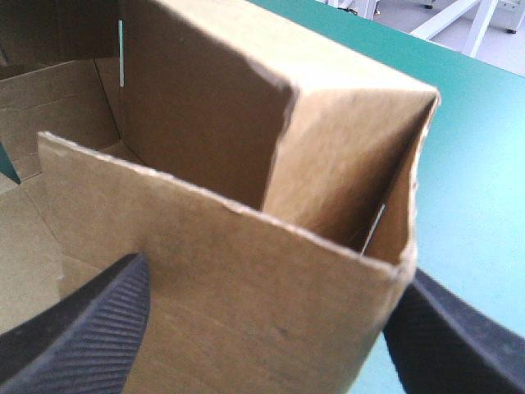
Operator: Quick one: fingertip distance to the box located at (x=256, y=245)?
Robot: Roughly 0.023 metres
